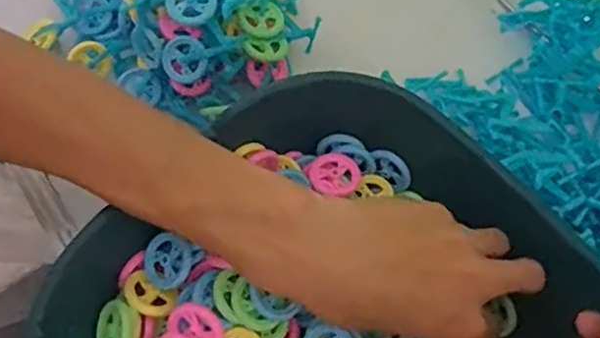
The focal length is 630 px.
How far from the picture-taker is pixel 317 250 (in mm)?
289

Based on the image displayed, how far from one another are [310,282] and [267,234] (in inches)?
1.15

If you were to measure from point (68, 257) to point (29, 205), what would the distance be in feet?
0.45

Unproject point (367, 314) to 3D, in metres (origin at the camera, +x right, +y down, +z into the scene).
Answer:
(0.030, 0.065, 0.294)

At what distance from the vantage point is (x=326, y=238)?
0.944 ft

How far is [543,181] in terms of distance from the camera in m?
0.39

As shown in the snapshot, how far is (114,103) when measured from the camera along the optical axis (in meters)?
0.29

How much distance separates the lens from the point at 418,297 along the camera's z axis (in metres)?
0.29

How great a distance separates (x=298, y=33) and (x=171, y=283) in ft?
0.58

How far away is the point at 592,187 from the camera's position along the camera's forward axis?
15.52 inches

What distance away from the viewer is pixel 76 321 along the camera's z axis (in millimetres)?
320

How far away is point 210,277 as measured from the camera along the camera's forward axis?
33.5cm

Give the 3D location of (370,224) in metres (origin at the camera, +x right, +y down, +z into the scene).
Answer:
(0.031, 0.024, 0.287)

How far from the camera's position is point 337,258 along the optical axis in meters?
0.29

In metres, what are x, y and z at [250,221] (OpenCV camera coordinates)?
(-0.023, 0.023, 0.291)
